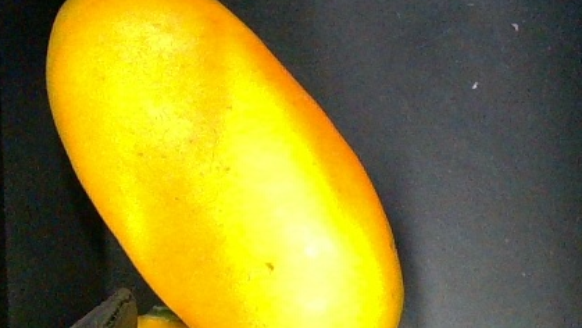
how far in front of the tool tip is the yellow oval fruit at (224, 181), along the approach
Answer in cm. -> around 2.4 cm
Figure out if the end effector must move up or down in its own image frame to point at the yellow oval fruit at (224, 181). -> up
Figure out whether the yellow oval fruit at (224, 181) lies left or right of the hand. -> left
